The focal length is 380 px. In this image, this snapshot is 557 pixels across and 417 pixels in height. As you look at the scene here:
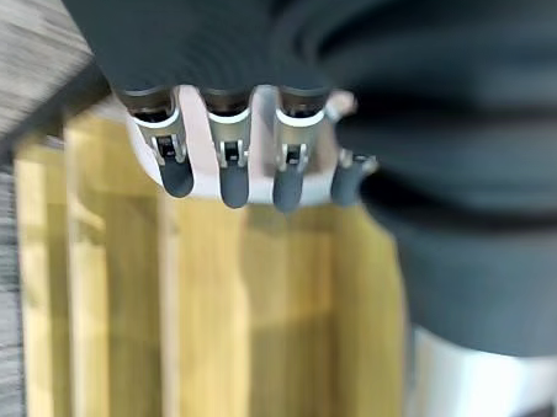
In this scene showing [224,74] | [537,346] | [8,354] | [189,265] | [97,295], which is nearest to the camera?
[537,346]

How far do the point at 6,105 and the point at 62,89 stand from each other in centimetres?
33.7

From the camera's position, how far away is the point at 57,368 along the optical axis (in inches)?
20.86

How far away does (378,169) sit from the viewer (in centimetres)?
7.1

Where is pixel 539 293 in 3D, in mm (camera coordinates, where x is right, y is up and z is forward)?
(41, -13, 58)

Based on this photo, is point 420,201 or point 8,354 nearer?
point 420,201

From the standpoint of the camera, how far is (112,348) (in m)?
0.409

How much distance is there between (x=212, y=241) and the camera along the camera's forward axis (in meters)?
0.316

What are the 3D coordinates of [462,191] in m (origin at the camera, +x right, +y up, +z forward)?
(0.026, 0.002, 0.054)

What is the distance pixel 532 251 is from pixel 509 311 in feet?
0.041

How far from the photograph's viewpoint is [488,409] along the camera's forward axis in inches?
2.99

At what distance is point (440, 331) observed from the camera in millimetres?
73

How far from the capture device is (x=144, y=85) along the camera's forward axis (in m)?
0.092

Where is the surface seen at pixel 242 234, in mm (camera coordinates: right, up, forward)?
(-32, -23, 341)

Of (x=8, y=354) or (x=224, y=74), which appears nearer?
(x=224, y=74)

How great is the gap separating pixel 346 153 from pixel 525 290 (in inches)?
2.94

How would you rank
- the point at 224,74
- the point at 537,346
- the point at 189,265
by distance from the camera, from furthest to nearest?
the point at 189,265 → the point at 224,74 → the point at 537,346

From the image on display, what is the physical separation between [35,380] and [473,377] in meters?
0.616

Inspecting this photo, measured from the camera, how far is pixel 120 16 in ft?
0.231

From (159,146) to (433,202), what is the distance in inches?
4.22

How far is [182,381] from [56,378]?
352 mm

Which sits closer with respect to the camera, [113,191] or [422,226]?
[422,226]

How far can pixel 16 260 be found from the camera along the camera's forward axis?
23.36 inches
